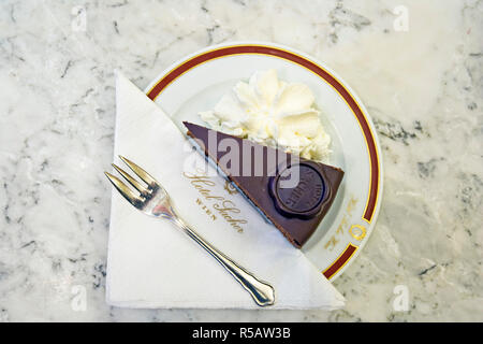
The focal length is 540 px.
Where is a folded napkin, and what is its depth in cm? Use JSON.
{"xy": [209, 213], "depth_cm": 41.3}
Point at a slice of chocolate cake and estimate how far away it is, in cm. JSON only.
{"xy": [274, 181], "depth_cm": 39.7}
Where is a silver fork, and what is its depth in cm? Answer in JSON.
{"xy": [164, 210], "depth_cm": 40.5}
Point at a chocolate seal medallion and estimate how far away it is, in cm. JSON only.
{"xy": [299, 190], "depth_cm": 39.0}
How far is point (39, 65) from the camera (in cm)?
46.2
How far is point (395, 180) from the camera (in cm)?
45.4
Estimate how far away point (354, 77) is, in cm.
46.0
